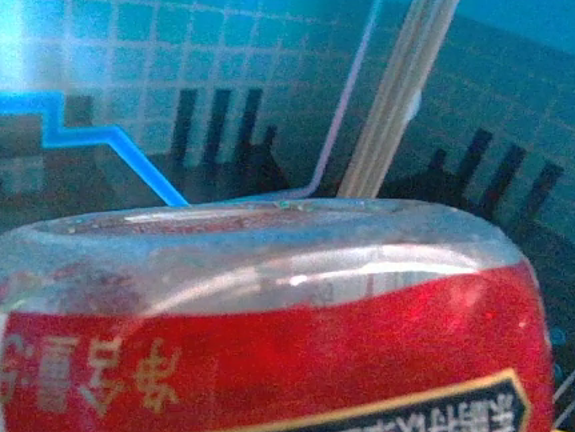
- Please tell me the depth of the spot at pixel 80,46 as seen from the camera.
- Approximately 0.399 metres.
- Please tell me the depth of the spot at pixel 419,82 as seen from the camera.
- Approximately 0.679 metres.
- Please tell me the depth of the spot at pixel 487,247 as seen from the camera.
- Approximately 0.064 metres.
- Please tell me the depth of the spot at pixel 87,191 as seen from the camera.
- Approximately 0.474 metres.
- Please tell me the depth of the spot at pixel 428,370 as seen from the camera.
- Approximately 0.055 metres.
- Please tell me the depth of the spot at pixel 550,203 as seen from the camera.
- Approximately 0.606 metres.
